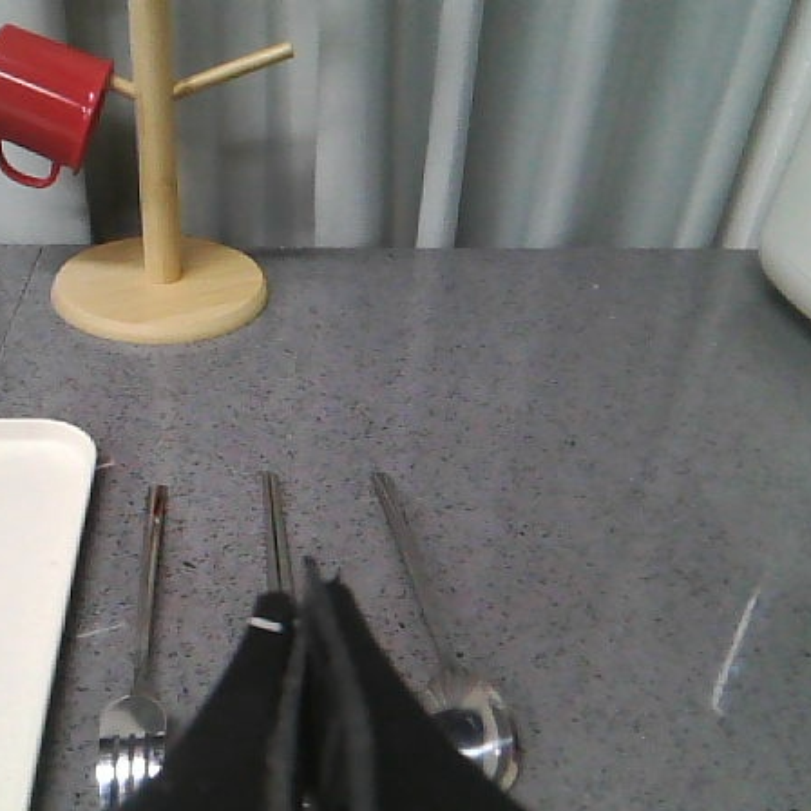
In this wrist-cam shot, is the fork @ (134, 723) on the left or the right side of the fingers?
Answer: Left.
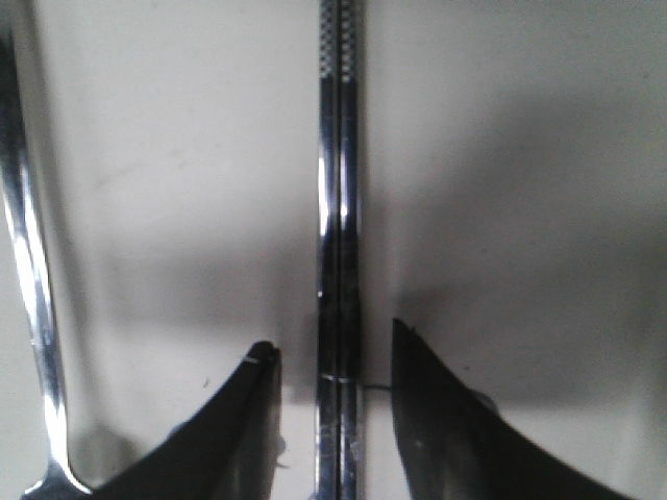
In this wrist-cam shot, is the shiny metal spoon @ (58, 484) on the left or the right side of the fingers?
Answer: Left.
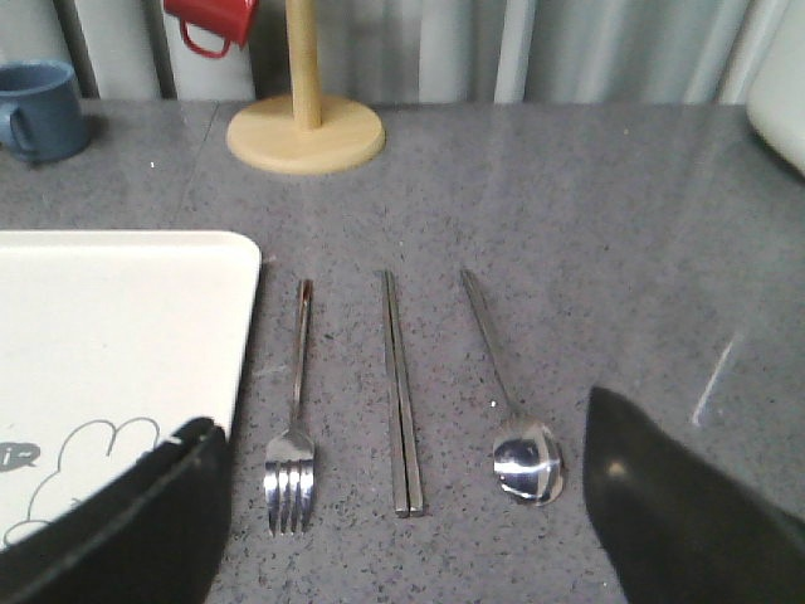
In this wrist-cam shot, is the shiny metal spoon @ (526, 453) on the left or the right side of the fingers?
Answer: Right.
